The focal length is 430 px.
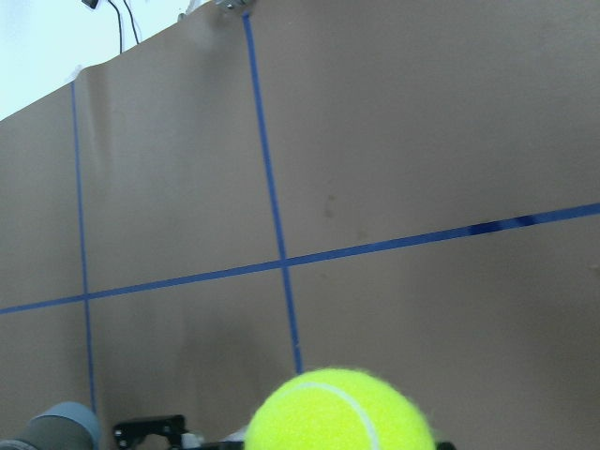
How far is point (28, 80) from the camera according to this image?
1037 mm

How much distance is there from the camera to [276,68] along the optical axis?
1.915 feet

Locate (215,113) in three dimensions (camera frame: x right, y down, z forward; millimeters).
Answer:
(-124, -160, 630)

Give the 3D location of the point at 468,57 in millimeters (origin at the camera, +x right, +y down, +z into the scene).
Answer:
(181, -179, 466)

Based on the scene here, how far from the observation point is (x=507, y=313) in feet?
1.415

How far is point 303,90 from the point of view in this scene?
561 millimetres

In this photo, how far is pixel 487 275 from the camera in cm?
44.3

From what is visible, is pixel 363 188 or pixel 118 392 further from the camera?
pixel 118 392

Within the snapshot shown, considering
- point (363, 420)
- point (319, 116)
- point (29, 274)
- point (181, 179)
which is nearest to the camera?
point (363, 420)

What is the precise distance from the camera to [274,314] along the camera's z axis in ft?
1.839

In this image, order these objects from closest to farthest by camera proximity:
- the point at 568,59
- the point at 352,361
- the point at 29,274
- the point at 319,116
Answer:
the point at 568,59
the point at 352,361
the point at 319,116
the point at 29,274

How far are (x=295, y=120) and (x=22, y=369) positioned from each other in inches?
27.75

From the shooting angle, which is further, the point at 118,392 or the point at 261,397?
the point at 118,392

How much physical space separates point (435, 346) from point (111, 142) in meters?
0.605

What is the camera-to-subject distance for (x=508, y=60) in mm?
446

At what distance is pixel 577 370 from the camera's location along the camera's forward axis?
0.401 meters

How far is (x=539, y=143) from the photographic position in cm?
42.8

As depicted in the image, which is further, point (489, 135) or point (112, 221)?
point (112, 221)

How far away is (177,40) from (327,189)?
14.22 inches

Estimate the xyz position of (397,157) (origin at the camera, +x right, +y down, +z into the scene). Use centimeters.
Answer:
(11.1, -7.5, 49.6)

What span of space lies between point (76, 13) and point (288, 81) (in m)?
0.691

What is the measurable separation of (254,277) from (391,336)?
0.196m

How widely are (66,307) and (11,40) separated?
0.771 metres
